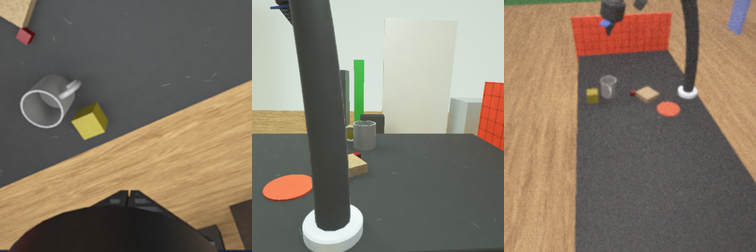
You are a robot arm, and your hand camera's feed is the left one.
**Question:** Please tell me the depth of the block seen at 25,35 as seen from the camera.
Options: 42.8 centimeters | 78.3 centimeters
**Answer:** 42.8 centimeters

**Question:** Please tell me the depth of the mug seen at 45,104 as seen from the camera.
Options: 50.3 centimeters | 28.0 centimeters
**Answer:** 50.3 centimeters

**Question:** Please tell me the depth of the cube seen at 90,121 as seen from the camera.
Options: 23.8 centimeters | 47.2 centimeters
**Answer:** 47.2 centimeters

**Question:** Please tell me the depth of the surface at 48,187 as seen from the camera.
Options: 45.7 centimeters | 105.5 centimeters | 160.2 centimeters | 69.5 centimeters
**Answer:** 160.2 centimeters

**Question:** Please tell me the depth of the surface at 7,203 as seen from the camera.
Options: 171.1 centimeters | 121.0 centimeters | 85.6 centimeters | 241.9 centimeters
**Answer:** 171.1 centimeters

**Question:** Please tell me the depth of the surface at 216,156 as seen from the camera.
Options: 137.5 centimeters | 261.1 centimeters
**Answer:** 137.5 centimeters

